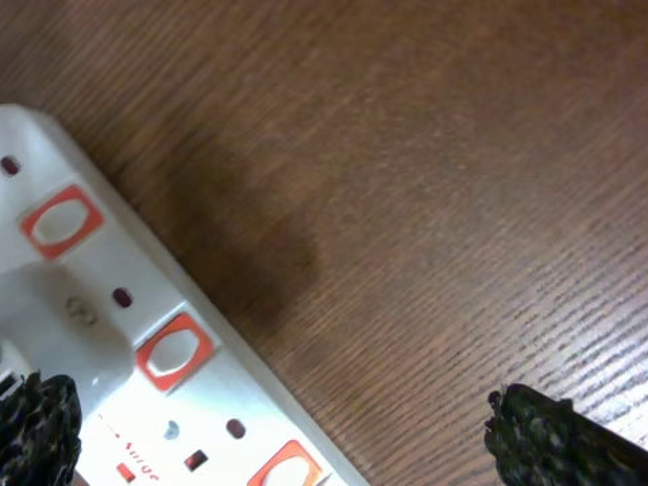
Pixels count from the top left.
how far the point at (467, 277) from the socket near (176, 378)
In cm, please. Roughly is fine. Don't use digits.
Ten centimetres
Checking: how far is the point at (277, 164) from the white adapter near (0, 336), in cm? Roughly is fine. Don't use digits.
Ten centimetres
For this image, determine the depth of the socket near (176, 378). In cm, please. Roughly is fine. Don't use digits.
Fourteen centimetres
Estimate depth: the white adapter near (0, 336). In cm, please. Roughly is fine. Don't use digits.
Ten centimetres
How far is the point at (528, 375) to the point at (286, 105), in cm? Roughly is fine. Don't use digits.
Thirteen centimetres
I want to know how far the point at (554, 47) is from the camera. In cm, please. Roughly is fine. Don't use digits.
Fifteen centimetres
